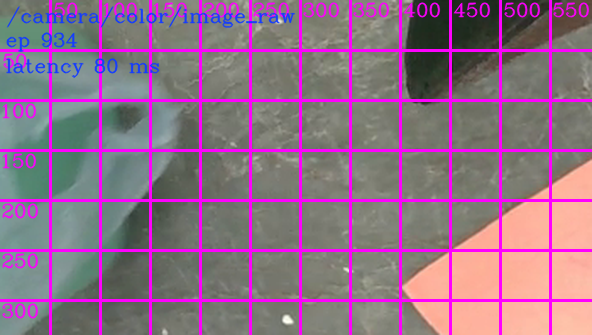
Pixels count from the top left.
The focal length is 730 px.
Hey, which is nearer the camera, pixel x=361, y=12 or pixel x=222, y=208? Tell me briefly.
Between pixel x=361, y=12 and pixel x=222, y=208, the one that comes first in depth is pixel x=361, y=12.

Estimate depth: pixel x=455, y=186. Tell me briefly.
Pixel x=455, y=186 lies at roughly 38.8 centimetres from the camera.

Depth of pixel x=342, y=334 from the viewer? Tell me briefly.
In this image, the depth of pixel x=342, y=334 is roughly 43.6 centimetres.

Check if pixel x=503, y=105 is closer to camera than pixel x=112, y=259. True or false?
true

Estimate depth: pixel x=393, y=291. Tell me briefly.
Pixel x=393, y=291 is at a depth of 41.6 centimetres.

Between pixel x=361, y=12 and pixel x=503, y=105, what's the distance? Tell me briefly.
Pixel x=361, y=12 and pixel x=503, y=105 sit about 8.5 centimetres from each other.

